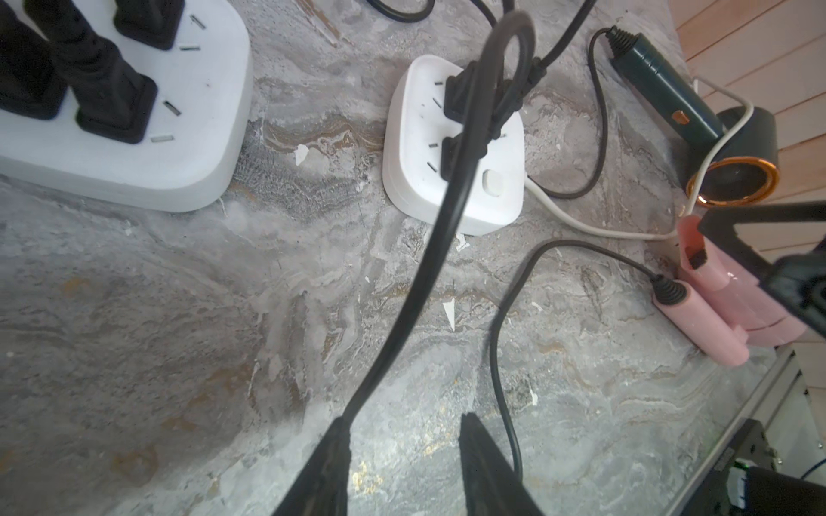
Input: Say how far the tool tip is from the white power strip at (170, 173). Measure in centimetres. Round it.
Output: approx 13 cm
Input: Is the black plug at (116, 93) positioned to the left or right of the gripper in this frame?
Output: For the black plug at (116, 93), it's left.
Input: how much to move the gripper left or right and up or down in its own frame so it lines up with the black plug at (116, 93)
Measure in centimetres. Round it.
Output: It's 10 cm left and 9 cm up in the gripper's frame.
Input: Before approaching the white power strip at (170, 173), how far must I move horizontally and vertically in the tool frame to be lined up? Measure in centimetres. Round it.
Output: Go 9 cm left and 7 cm up.
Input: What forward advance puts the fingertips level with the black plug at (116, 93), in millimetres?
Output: Roughly 51 mm ahead of the tips.
